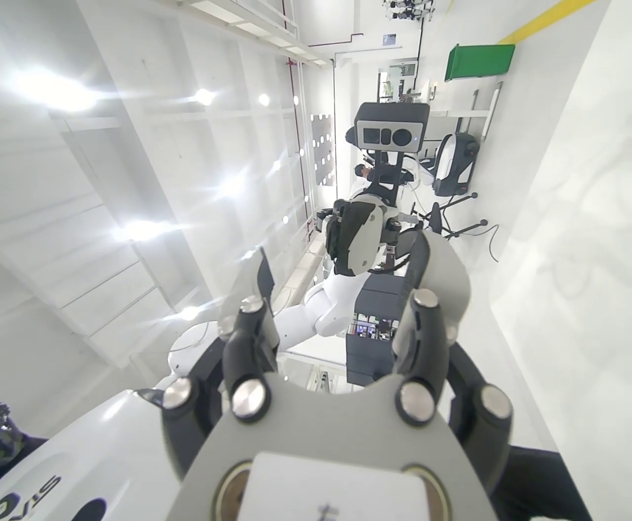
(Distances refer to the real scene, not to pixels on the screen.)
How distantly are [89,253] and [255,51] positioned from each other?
4615 mm

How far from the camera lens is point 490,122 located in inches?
84.92

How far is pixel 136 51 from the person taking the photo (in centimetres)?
271.6

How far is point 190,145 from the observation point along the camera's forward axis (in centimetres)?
333.9

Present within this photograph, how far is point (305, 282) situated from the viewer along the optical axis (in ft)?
19.331

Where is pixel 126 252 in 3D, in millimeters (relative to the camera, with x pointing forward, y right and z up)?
(2806, -2654, -108)

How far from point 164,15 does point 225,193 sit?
2455mm

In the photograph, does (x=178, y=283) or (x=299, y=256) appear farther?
(x=299, y=256)

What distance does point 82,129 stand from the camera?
7.718ft

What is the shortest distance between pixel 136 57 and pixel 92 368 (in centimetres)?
382.4

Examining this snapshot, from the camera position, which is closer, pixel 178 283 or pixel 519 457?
pixel 519 457

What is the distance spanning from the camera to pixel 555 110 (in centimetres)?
130.0

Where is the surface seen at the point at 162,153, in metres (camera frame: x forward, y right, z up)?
(3.008, -2.362, 1.234)

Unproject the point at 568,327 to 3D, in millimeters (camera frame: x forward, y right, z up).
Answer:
(245, 260, -93)

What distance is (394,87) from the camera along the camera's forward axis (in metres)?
5.083

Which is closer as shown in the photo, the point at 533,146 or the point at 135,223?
the point at 533,146

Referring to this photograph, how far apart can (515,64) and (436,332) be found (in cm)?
267.5

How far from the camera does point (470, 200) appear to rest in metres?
2.448

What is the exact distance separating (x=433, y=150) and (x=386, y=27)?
367.3 cm

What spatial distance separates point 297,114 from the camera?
5.722 m

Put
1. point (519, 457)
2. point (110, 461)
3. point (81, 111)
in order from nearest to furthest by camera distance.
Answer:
point (110, 461) < point (519, 457) < point (81, 111)

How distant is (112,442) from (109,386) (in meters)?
3.895

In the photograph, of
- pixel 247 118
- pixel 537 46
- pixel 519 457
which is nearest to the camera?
pixel 519 457
